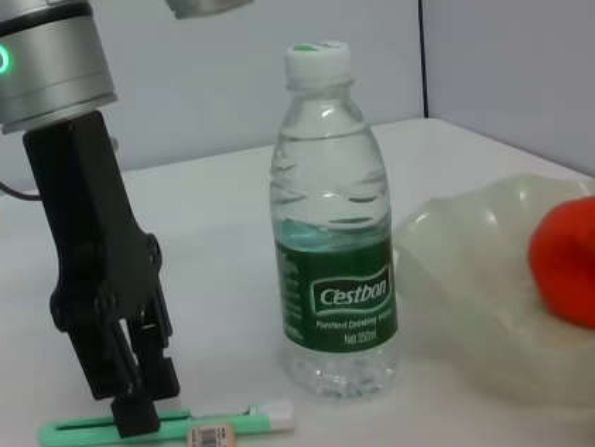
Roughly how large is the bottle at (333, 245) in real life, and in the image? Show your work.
Actual size ≈ 18.1 cm
Endpoints: (315, 45), (348, 398)
Size in pixels = sqrt((348 - 315)^2 + (398 - 45)^2) = 355 px
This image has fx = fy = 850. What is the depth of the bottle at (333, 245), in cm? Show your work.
Distance = focal length * actual size / size in pixels = 850 * 18.1 / 355 = 43.3 cm
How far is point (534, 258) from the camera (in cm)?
49.1
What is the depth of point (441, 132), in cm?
88.2
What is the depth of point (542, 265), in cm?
48.6
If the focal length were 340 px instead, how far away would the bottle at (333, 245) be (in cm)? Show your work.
Distance = focal length * actual size / size in pixels = 340 * 18.1 / 355 = 17.3 cm
